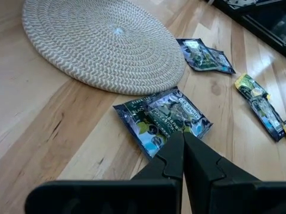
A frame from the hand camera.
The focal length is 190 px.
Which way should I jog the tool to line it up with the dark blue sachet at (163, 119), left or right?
left
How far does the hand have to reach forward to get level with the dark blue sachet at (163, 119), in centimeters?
about 7.7cm
